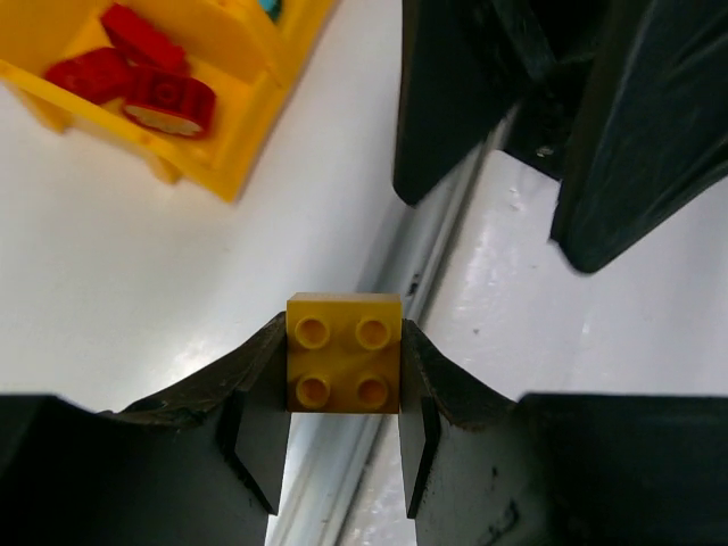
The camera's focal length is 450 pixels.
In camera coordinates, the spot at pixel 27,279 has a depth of 0.32 m.
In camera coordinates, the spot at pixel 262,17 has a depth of 0.31 m.
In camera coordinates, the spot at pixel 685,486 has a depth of 0.03 m.
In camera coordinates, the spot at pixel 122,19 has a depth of 0.33 m.
